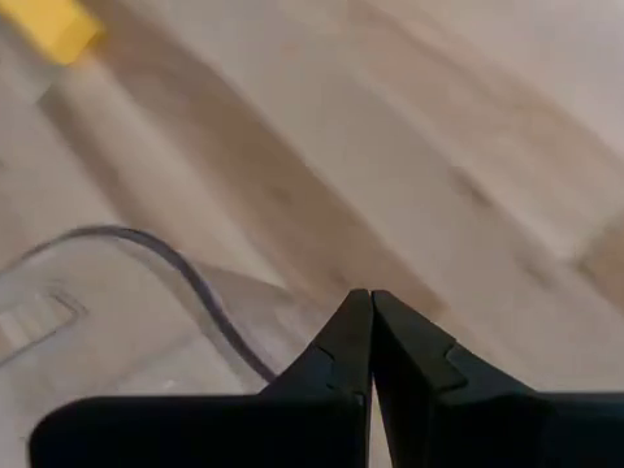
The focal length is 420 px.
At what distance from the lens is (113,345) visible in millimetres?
215

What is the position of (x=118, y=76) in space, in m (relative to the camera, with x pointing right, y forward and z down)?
(-0.106, 0.238, -0.087)

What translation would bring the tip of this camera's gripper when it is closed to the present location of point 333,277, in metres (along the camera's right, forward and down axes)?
(-0.007, 0.077, 0.000)

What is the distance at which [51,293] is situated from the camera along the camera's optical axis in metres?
0.231

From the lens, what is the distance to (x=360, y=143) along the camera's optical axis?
19.0 centimetres

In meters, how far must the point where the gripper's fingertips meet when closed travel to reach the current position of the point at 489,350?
0.081

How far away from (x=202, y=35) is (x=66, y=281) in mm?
147

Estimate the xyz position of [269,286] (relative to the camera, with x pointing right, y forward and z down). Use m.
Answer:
(-0.019, 0.194, 0.024)

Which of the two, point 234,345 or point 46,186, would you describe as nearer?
point 234,345

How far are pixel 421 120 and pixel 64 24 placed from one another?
0.660ft

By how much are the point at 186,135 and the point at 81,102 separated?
7.4 cm

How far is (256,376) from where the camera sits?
0.624ft

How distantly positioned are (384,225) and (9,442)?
0.727 ft

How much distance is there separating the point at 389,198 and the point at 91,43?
7.66 inches

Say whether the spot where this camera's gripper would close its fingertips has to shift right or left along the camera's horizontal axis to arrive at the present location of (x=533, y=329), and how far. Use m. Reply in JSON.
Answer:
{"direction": "right", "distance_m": 0.069}

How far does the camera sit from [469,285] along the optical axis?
0.168 metres

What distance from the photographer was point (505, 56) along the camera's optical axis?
176 millimetres

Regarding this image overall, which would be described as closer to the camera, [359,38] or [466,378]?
[466,378]

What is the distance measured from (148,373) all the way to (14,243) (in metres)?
0.113

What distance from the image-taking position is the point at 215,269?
0.203m

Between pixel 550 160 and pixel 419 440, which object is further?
pixel 550 160

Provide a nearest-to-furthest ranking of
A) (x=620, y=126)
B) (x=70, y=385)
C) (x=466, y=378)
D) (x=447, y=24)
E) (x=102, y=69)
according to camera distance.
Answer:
1. (x=466, y=378)
2. (x=620, y=126)
3. (x=447, y=24)
4. (x=70, y=385)
5. (x=102, y=69)

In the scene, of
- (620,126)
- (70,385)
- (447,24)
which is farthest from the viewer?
(70,385)

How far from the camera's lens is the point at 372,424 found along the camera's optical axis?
0.172m

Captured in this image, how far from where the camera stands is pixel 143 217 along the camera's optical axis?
22.0 cm

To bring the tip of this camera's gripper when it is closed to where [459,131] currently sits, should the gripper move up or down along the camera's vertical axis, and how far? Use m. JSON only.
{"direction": "up", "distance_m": 0.062}

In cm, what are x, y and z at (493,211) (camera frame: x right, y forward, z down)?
(7.4, 16.9, -0.9)
